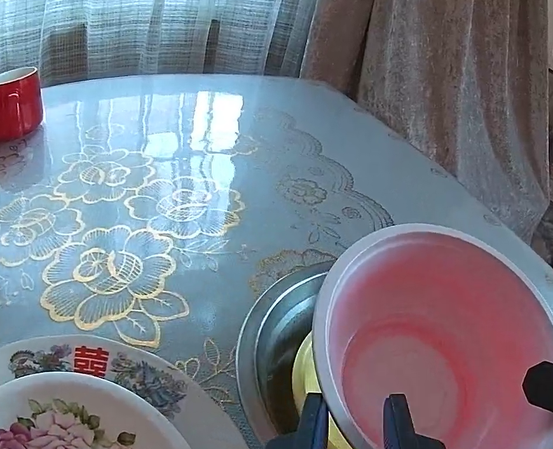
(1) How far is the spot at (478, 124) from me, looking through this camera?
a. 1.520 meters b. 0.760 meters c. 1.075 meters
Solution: c.
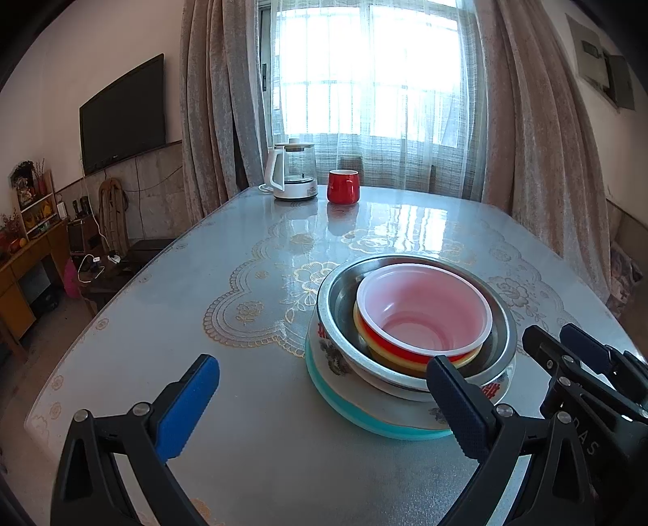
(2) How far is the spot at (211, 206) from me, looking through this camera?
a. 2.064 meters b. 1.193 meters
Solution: b.
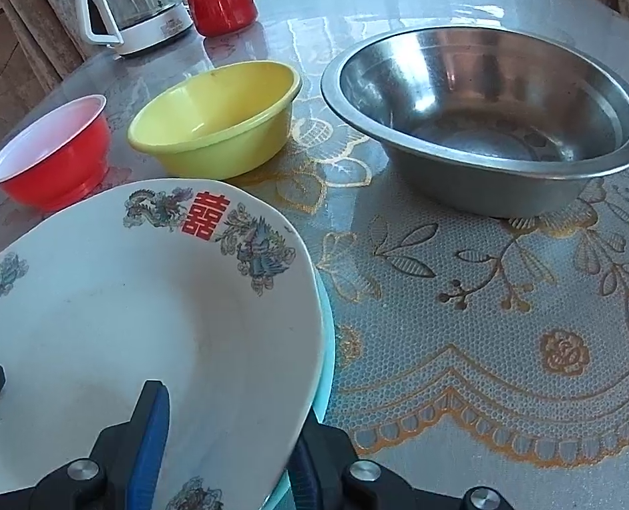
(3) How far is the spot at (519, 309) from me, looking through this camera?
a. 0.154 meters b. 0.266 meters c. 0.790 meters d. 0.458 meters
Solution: a.
